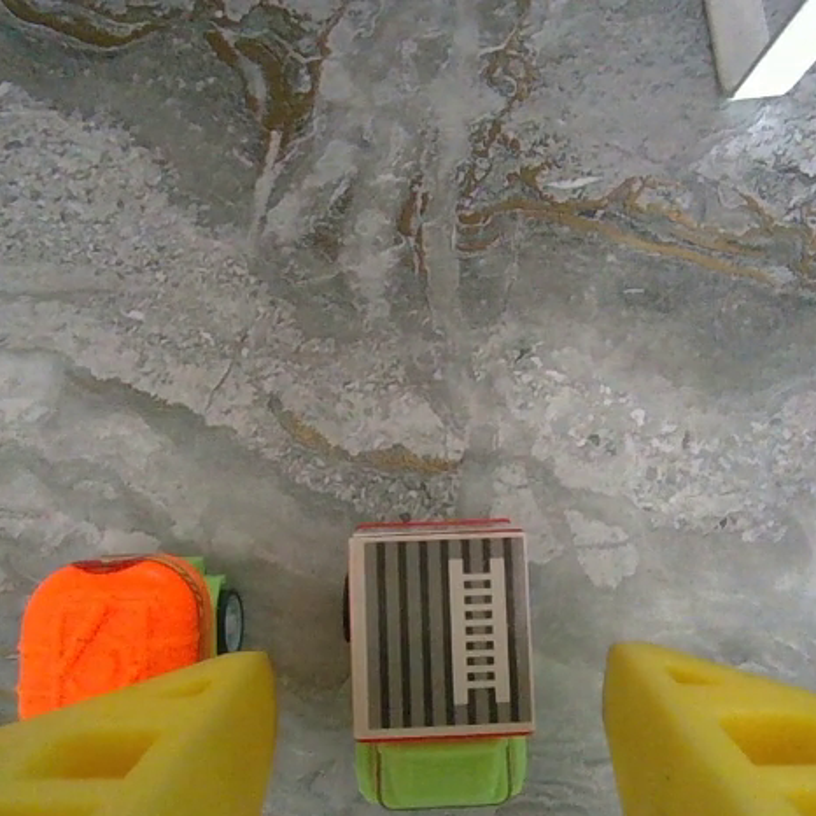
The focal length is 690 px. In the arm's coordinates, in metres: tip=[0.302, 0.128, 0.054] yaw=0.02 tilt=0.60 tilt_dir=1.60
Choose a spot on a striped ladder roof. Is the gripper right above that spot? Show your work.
Striped ladder roof: at (443, 655)
Going straight down, the gripper lands at: (440, 675)
Offset right in the image ≈ 0.001 m
Offset up in the image ≈ 0.003 m
Image right, in the arm's axes = (cos(yaw), sin(yaw)) = (cos(0.02), sin(0.02)) = (1.000, 0.020)
Image up, in the arm's axes = (-sin(yaw), cos(yaw)) = (-0.020, 1.000)
Move = offset right · image right + offset up · image up = 0.001 · (1.000, 0.020) + 0.003 · (-0.020, 1.000) = (0.001, 0.003) m
New position = tip + move = (0.302, 0.128) + (0.001, 0.003) = (0.303, 0.131) m
Length of the move = √(0.001² + 0.003²) = 0.003 m
Lined up (within 0.02 m)? 0.003 < 0.02, so yes
